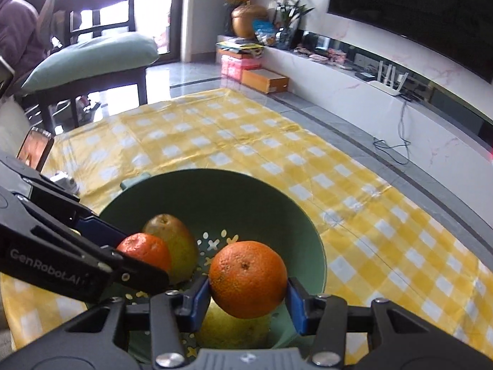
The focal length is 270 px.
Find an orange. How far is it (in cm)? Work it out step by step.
Position in the image: (248, 273)
Edges: (209, 283), (287, 276)
Span in pixels = sqrt((287 - 209)^2 + (283 - 276)^2) = 78 px
Actual span: about 4.0 cm
Depth = focal length * actual span / span in pixels = 270 * 4.0 / 78 = 13.8 cm
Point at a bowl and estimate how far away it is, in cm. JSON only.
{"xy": [224, 207], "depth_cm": 28.3}
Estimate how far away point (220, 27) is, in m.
2.140
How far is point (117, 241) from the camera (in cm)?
18.7
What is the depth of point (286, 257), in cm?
25.8
